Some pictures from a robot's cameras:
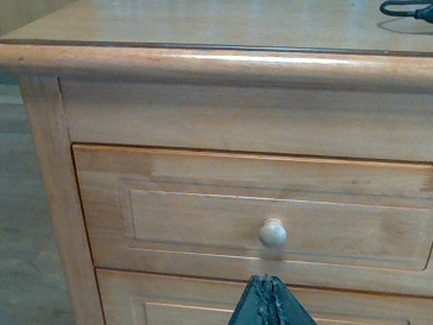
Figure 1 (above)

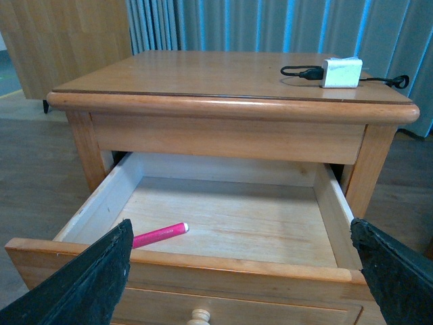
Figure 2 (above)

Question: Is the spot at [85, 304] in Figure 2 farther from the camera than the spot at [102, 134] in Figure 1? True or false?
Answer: false

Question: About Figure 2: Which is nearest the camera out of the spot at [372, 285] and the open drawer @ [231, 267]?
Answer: the spot at [372, 285]

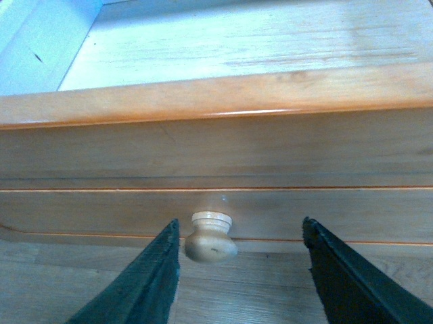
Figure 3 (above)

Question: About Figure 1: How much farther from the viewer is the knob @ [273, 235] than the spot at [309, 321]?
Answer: 13.2 inches

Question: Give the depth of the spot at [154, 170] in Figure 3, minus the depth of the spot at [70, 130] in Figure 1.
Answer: -12.9 inches

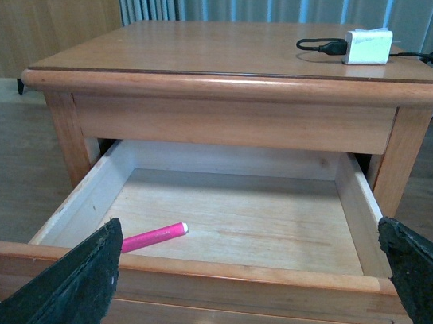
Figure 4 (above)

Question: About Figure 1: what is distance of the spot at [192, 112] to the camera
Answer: 15.3 inches

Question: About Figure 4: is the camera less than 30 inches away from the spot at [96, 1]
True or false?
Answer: false

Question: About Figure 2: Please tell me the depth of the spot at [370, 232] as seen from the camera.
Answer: 3.5 inches

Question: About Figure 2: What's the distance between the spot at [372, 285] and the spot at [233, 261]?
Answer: 6.2 inches

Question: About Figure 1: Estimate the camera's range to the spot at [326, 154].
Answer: 15.4 inches

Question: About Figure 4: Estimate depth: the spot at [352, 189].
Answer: 15.9 inches

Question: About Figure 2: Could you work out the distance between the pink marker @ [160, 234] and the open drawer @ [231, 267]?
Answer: 7.4 inches

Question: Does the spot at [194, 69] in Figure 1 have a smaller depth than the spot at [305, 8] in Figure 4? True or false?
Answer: true

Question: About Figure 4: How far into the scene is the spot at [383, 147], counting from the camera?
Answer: 14.1 inches

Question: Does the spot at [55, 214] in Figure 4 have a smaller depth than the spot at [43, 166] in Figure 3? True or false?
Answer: false

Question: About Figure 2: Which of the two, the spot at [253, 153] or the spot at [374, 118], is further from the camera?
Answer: the spot at [253, 153]

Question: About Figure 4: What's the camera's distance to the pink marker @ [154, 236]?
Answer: 15.5 inches

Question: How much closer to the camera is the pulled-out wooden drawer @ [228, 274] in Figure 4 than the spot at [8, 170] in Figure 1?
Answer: 36.7 inches

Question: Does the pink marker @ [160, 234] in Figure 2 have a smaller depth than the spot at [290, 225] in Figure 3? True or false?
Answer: false

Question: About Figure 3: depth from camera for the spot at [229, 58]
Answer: 9.2 inches

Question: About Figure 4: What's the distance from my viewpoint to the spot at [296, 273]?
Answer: 9.2 inches

